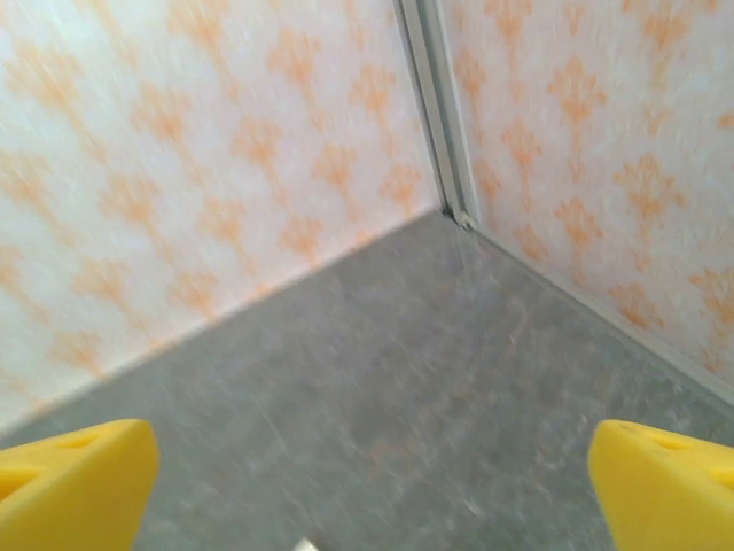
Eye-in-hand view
> Which is the more distant of the spot at pixel (145, 498) and the spot at pixel (405, 233)?
The spot at pixel (405, 233)
> Which object lies further away from the lens, the spot at pixel (337, 386) or the spot at pixel (172, 242)?
The spot at pixel (172, 242)
> Distance of the spot at pixel (405, 233) relative to the spot at pixel (337, 386)?
0.228m
> Tell me the distance from the camera to the spot at pixel (582, 102).
0.339m
> Quick one: depth of the spot at pixel (256, 142)?
0.479m
> Camera-to-spot at pixel (520, 445) range?
0.308m
